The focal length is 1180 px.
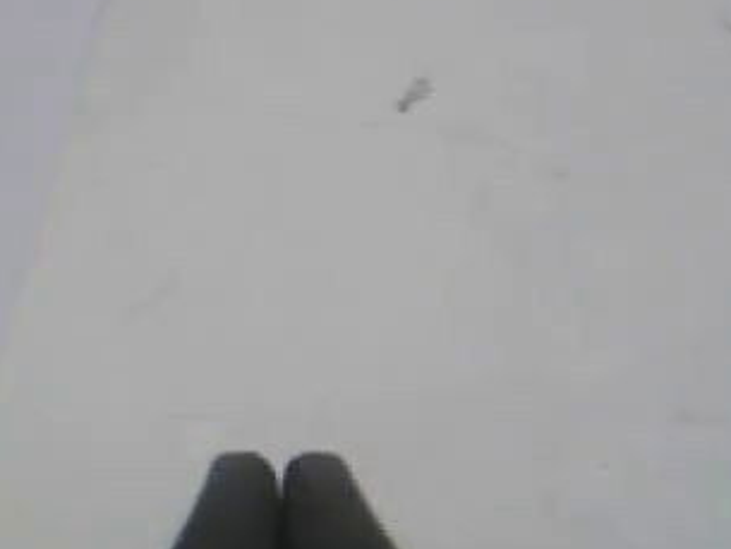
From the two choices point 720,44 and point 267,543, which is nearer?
point 267,543

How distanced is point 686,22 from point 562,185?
3.6cm

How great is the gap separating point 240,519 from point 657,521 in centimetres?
15.3

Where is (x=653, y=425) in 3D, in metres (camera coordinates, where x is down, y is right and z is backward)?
(0.029, 0.055, -0.232)

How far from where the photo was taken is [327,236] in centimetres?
22.7

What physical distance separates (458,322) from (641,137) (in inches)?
1.87

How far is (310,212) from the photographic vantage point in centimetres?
22.7

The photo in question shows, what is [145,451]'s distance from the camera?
0.24m

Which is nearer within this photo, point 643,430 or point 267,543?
point 267,543

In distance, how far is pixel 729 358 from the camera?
0.23 metres

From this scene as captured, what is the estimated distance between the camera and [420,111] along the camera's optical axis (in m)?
0.22

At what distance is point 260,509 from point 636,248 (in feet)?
0.46

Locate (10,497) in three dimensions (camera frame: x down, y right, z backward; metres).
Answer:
(0.046, -0.073, -0.239)

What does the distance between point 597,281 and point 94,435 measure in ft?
0.34

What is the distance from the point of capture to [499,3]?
21.9cm

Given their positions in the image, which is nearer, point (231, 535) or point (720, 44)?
point (231, 535)

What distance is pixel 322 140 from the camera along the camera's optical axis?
0.736 ft

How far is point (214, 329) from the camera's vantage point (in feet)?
0.76

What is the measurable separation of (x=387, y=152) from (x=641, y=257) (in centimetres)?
5.1

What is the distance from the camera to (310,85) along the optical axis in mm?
223

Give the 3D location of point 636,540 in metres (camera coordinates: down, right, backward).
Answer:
(0.052, 0.052, -0.236)
